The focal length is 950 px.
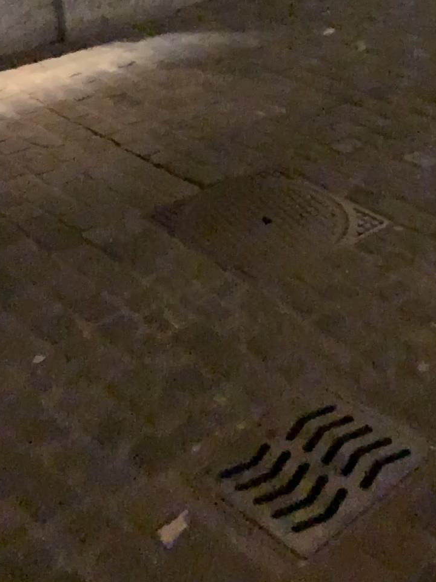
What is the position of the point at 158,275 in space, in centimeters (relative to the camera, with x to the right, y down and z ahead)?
(-15, -4, 246)

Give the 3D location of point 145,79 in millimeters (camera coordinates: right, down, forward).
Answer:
(-280, -813, 3642)

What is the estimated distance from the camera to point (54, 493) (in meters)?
1.82

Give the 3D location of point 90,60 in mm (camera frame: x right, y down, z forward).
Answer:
(-515, -928, 3840)

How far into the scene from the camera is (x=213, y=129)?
10.6ft

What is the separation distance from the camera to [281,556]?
1.67 m

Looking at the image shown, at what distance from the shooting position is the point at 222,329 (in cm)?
226

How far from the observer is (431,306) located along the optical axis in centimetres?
232

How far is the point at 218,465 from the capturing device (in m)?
1.87

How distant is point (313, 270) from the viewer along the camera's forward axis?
2475 millimetres

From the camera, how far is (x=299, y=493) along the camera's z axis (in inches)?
71.0

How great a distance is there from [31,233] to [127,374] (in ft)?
2.33

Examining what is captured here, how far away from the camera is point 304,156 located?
3.04m
